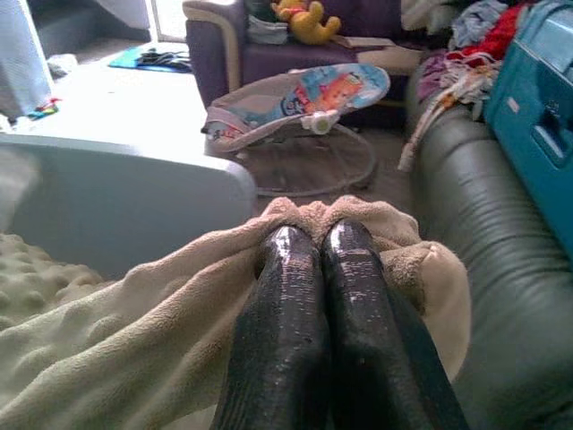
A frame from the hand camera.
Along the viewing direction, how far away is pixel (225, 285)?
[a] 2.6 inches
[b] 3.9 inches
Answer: b
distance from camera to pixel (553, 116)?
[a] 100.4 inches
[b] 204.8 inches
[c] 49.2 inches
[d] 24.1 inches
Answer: d
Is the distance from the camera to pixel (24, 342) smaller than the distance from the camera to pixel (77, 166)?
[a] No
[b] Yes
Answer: b
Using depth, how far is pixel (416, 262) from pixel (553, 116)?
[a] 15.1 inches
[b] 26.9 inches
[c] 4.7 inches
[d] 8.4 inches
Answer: b
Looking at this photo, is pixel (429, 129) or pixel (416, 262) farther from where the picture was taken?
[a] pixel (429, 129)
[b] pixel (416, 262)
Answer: a
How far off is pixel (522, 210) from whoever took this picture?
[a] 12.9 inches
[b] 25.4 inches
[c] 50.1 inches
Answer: b
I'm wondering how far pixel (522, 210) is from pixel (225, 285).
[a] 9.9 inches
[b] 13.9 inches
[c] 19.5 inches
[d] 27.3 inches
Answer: d
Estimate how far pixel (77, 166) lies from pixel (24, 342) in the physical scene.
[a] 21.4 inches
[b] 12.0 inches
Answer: b
